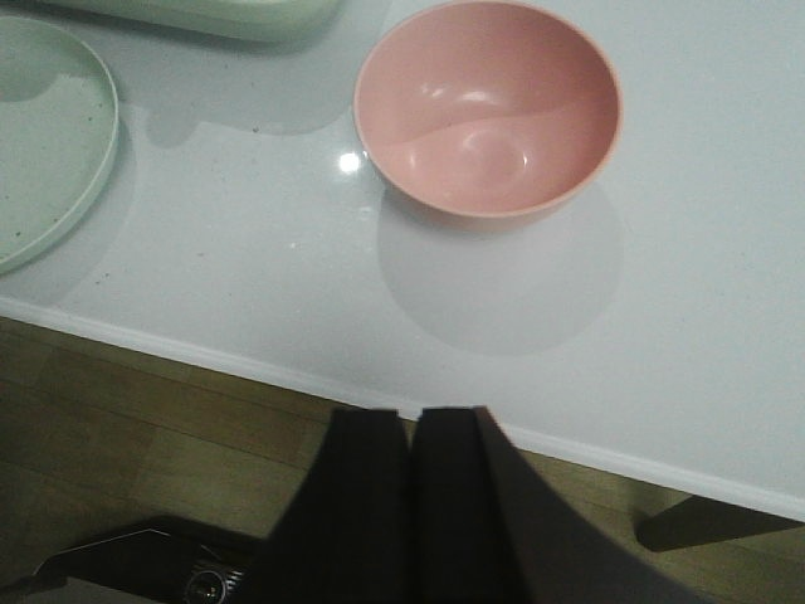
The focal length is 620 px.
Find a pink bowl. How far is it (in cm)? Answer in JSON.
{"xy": [487, 108], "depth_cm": 36.8}
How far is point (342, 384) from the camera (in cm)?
32.0
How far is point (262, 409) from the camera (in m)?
1.096
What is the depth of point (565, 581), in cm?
6.6
